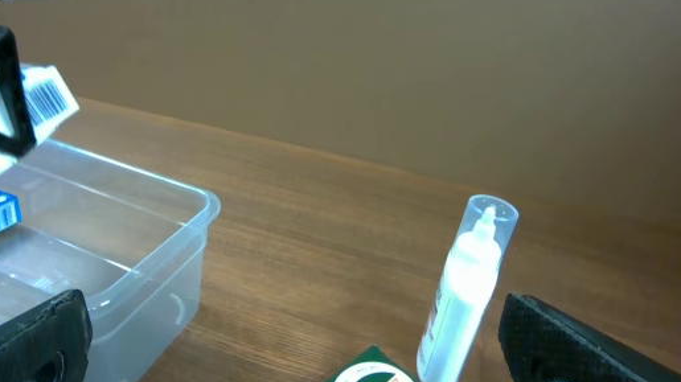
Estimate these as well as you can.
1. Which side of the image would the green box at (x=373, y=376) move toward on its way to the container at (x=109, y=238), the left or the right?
Left
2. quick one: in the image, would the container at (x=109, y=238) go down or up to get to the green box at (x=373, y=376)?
Down
